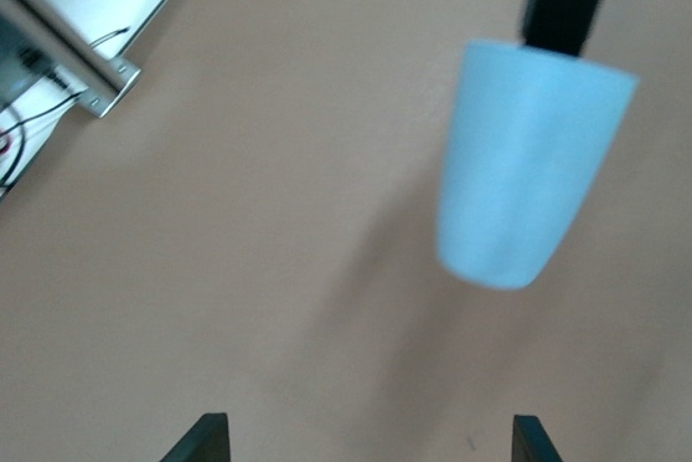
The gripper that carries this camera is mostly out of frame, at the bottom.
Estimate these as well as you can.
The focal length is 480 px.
tool-frame planar TCP move to the cup: right by 95 millimetres, up by 112 millimetres
forward distance from the fingertips along the approach axis to the cup: 155 millimetres
